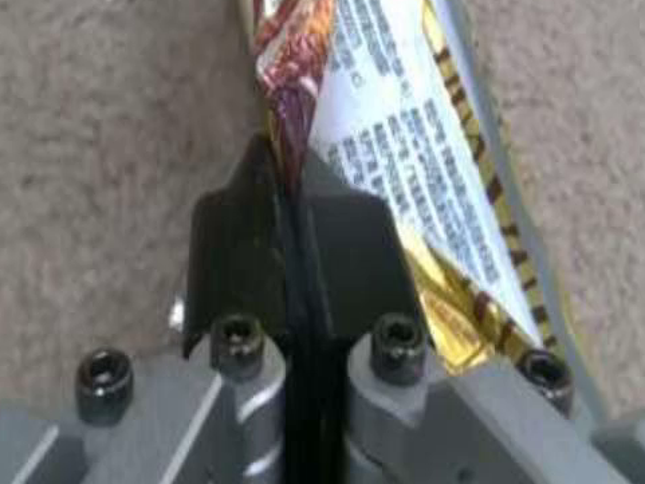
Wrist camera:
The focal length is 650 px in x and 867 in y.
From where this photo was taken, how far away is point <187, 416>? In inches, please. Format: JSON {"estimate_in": 3.1}
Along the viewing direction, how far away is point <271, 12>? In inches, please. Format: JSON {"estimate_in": 4.8}
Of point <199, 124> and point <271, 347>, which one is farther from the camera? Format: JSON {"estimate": "point <199, 124>"}
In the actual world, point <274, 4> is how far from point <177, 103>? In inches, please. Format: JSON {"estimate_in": 1.1}
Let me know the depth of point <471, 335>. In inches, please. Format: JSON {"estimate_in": 5.0}
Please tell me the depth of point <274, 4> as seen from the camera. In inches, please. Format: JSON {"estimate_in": 4.8}
